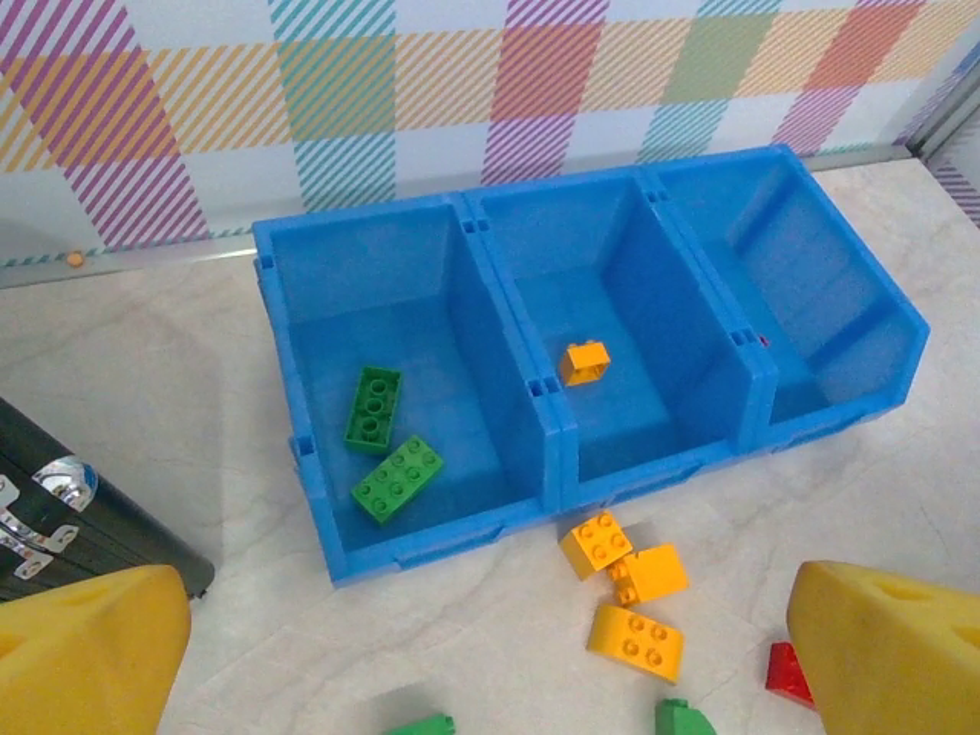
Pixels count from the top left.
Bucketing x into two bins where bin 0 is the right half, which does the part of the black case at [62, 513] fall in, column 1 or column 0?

column 1

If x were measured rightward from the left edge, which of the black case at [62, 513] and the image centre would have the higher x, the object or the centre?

the centre

